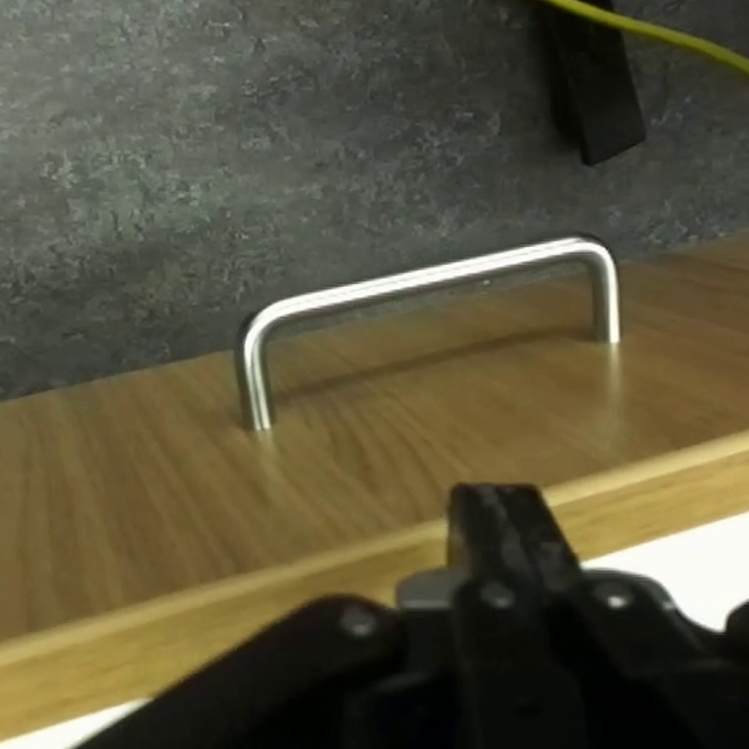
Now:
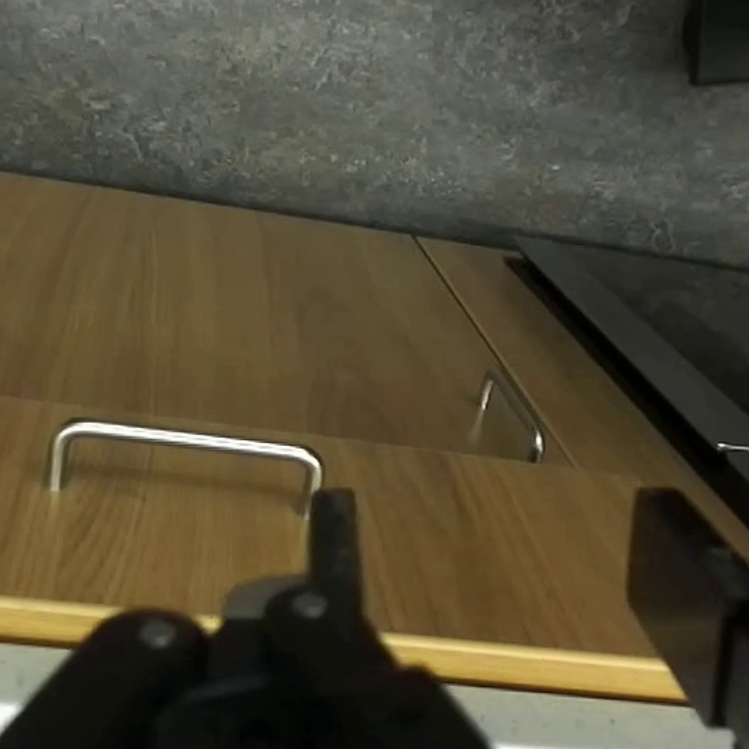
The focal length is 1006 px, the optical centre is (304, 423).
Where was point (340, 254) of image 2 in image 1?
hidden
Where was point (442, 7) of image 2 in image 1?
[328, 181]
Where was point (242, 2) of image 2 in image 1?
[136, 249]
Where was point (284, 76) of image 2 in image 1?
[202, 300]
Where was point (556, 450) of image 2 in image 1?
hidden
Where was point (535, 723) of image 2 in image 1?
out of view
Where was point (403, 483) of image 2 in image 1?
out of view
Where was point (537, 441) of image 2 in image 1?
hidden
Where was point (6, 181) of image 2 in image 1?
out of view
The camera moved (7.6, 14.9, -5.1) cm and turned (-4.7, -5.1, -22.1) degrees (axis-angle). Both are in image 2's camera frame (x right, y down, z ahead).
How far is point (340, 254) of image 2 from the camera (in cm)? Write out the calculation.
Match in image 1: hidden, so can't triangulate
Estimated depth: about 90.7 cm
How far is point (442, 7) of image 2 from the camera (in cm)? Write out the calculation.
Match in image 1: (328, 181)
Lens distortion: small
With the camera's turn undone = (328, 181) rotated by (4.7, 5.1, 22.1) degrees = (526, 136)
Parallax in y = 136 - 7 = 129 px
Pixels from centre = 136 - 423 = -287 px
Depth = (focal length * move down - pixels from centre * move ahead) / parallax = (1006 * 14.9 - (-287) * (-5.1)) / 129 = (14989.4 - 1463.7) / 129 = 13525.7 / 129 = 104.9 cm
